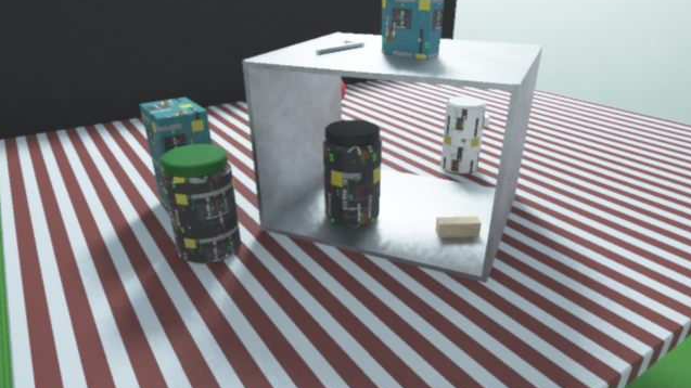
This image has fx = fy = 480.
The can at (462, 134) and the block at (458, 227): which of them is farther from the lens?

the can

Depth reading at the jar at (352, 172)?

around 24.4in

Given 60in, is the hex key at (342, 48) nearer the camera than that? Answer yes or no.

yes

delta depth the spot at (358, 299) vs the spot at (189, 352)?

around 2.9in

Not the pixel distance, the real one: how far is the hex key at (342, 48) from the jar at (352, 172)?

around 6.3in

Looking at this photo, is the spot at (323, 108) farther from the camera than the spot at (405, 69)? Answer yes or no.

yes

